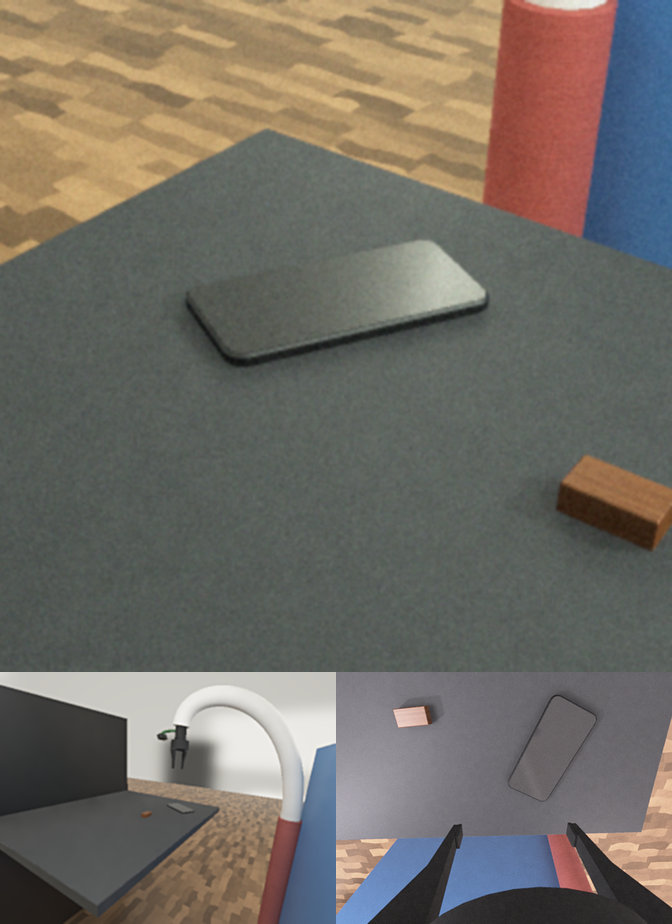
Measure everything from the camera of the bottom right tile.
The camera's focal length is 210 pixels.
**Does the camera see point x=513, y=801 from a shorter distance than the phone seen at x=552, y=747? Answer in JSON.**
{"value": false}

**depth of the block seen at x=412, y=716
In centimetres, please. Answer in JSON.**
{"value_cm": 29.3}

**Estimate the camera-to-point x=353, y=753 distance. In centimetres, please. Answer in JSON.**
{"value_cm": 33.6}

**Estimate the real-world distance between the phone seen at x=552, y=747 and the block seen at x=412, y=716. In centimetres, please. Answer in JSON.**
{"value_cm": 20.0}

